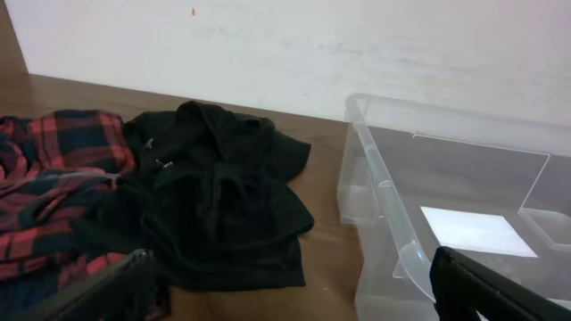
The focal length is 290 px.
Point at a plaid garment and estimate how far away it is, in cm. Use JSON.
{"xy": [66, 154], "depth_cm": 32.5}
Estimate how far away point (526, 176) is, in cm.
40.6
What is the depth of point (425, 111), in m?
0.35
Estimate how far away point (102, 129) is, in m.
0.37
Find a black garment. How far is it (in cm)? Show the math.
Pixel: (205, 208)
Opposite edges: (123, 176), (312, 226)
Size in pixels = √((312 - 123)² + (226 - 176)²) = 196 px
Real size ≈ 19.6 cm
Distance from the camera = focal length × real size / size in pixels = 290 × 19.6 / 196 = 29.0 cm
